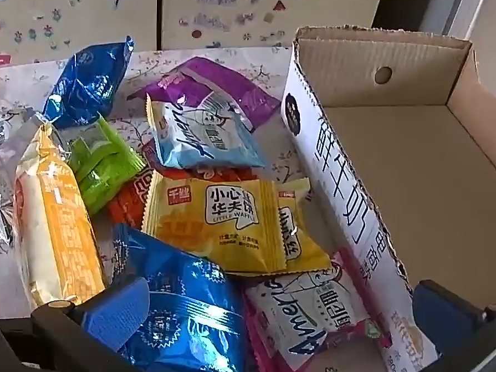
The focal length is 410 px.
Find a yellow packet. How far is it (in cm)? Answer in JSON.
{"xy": [226, 222], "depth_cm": 23.6}
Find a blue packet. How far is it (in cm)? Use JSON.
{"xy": [85, 90], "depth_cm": 30.2}
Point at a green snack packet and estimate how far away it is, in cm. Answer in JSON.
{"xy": [103, 162], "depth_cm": 25.3}
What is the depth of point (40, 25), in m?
0.365
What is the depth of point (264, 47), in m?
0.474
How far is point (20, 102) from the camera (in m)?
0.347
